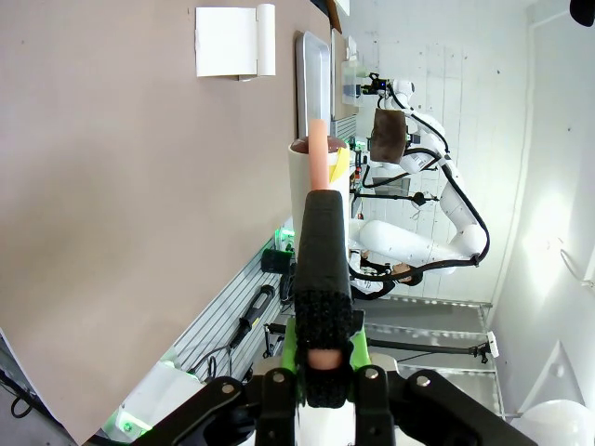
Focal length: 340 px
Prompt: Which one is closer up, the point at 488,36 or the point at 363,86?
Response: point at 363,86

Prompt: Tell me which of the point at 188,430 and the point at 100,156 is more distant from the lens.
Response: point at 100,156

Prompt: Farther one, the point at 201,89 or the point at 524,277?
Response: point at 524,277

Prompt: Can you tell how far the point at 238,106 is from the camera in cm? Just the number.
Response: 53.6

